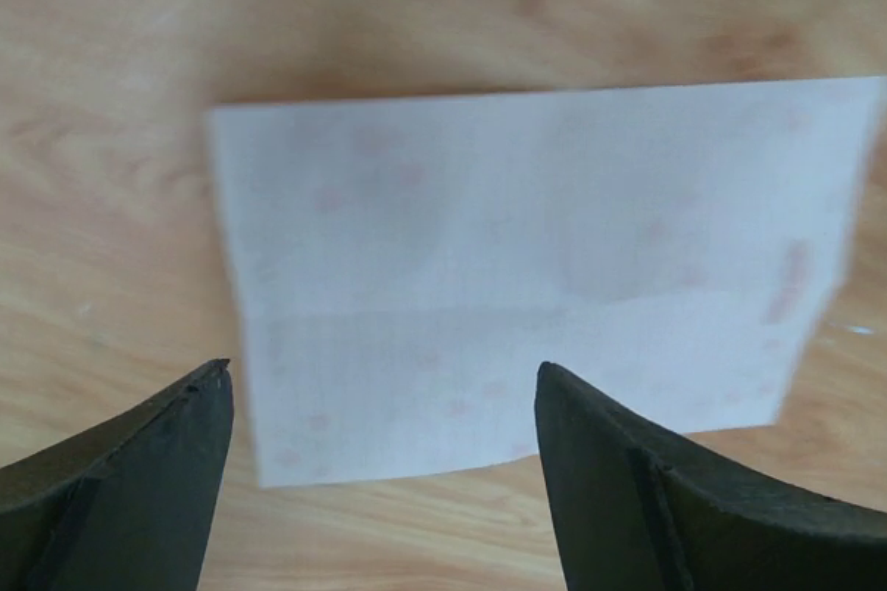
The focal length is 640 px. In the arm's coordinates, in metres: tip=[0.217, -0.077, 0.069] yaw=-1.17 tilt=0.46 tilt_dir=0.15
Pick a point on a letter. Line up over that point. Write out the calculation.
Letter: at (533, 247)
Where the gripper would land: (358, 267)
Gap right in the picture: about 0.058 m
Gap up in the picture: about 0.005 m
Picture right, in the arm's axes = (cos(yaw), sin(yaw)) = (cos(-1.17), sin(-1.17)) = (0.390, -0.921)
Picture up, in the arm's axes = (-sin(yaw), cos(yaw)) = (0.921, 0.390)
Move = gap right * picture right + gap up * picture up = 0.058 * (0.390, -0.921) + 0.005 * (0.921, 0.390) = (0.027, -0.051) m
Target = tip + move = (0.217, -0.077) + (0.027, -0.051) = (0.244, -0.128) m
Distance to move = sqrt(0.027^2 + (-0.051)^2) = 0.058 m
Already lined up (within 0.02 m)? 0.058 >= 0.02, so no
